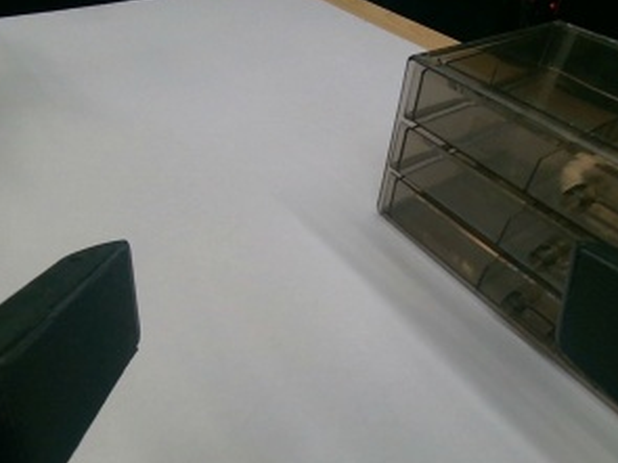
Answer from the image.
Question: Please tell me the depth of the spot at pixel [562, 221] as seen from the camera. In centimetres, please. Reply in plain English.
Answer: In this image, the depth of the spot at pixel [562, 221] is roughly 19.5 cm.

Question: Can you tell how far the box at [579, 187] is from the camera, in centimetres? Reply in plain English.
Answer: In camera coordinates, the box at [579, 187] has a depth of 18.5 cm.

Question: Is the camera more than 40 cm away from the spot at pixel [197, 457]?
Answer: no

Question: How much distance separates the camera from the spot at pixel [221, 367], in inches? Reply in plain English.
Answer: From the viewpoint of this photo, the spot at pixel [221, 367] is 8.4 in away.

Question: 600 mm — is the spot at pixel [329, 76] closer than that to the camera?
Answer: yes

